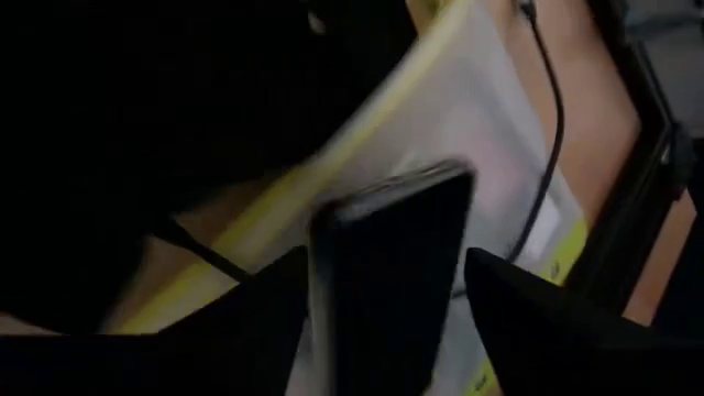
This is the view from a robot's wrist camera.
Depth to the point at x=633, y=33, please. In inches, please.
12.6
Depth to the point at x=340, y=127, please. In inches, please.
7.4
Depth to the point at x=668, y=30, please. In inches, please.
12.6
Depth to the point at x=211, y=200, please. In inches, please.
6.3
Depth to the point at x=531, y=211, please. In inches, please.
11.2
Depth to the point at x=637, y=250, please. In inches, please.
14.2
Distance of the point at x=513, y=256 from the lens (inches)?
10.9
